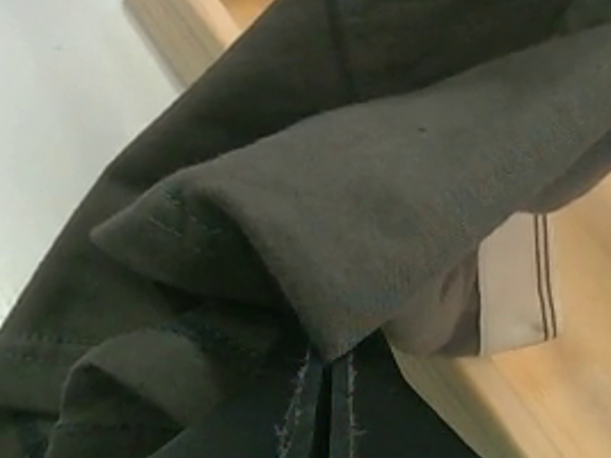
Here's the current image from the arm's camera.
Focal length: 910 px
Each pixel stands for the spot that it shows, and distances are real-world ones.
Pixel (83,170) to pixel (120,392), how far? -> Looks like 0.290 meters.
I want the one farther from the camera, pixel (367,30) or pixel (60,49). -> Pixel (60,49) is the farther one.
Tell me if pixel (234,239) is farther away than pixel (83,170). True or false? -> false
Which is nearest the camera out of pixel (479,369) and pixel (120,392)? -> Pixel (120,392) is in front.
Give me the depth of pixel (108,376). -> I'd estimate 0.148 meters.
